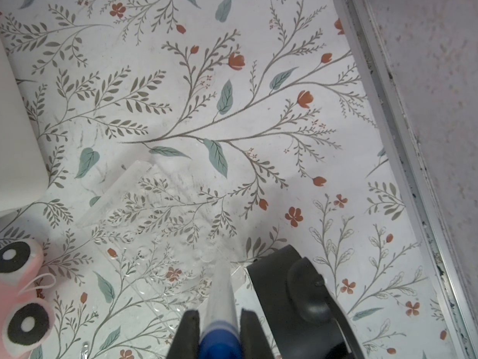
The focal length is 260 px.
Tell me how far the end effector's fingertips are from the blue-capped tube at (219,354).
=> roughly 19 mm
